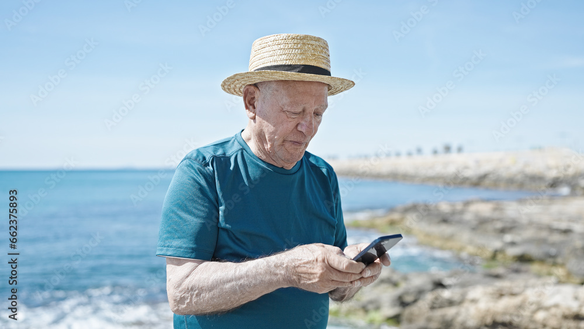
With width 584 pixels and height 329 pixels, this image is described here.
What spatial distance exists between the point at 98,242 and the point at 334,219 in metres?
18.4

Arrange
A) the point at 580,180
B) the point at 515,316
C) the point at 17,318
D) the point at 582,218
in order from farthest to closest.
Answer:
the point at 580,180, the point at 582,218, the point at 17,318, the point at 515,316

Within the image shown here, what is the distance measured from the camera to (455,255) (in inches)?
491

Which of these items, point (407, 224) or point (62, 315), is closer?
point (62, 315)

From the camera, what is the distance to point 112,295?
34.0 feet

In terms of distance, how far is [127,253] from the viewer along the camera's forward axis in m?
15.6

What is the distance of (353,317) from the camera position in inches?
278

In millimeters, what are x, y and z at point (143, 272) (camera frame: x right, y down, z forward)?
(-4504, 3269, 12773)

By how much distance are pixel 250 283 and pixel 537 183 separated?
132ft

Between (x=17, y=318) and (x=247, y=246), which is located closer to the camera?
(x=247, y=246)

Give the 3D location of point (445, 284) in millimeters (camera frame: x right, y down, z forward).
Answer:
(2714, 2130, 7434)

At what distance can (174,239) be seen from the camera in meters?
1.64

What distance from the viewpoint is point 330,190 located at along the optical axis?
224 cm

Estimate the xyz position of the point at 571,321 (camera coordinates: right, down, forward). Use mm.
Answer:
(3341, 1878, 5020)

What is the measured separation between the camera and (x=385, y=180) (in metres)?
61.4

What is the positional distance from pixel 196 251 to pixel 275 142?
60 cm

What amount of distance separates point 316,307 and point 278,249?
39 cm

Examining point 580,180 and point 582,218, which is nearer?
point 582,218

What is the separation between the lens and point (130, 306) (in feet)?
30.0

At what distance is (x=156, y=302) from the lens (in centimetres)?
916

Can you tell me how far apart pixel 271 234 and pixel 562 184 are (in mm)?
37245

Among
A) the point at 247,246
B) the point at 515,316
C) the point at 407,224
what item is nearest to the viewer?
the point at 247,246

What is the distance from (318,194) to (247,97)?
0.61m
